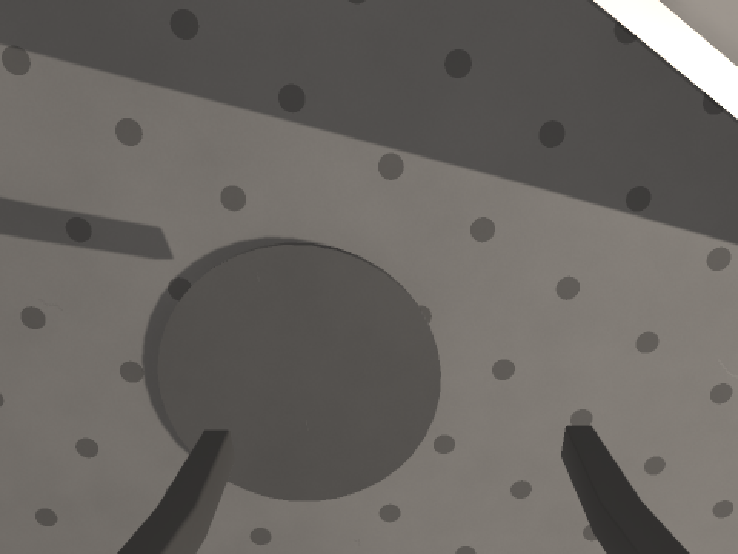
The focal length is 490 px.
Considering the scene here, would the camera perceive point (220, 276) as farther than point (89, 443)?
No

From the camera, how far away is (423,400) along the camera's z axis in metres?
0.18

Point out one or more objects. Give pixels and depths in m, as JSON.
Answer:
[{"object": "coaster", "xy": [302, 370], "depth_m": 0.182}]

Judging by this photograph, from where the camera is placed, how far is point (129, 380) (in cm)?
18.9

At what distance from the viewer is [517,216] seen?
0.17 m

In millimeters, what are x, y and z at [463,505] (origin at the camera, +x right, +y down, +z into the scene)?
(39, 94, 201)

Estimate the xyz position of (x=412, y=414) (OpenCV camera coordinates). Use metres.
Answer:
(0.017, 0.052, 0.186)

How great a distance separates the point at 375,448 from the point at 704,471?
0.13 m

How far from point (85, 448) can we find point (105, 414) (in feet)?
0.06

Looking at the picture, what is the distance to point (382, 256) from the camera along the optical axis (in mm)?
174

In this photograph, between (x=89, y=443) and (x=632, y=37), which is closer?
(x=632, y=37)

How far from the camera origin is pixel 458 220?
0.557 feet

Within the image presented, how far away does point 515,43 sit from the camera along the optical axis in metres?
0.15

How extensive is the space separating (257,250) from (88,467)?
0.375 ft

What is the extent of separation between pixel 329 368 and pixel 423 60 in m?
0.11

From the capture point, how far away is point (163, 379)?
0.18 meters

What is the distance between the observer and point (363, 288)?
17.3cm
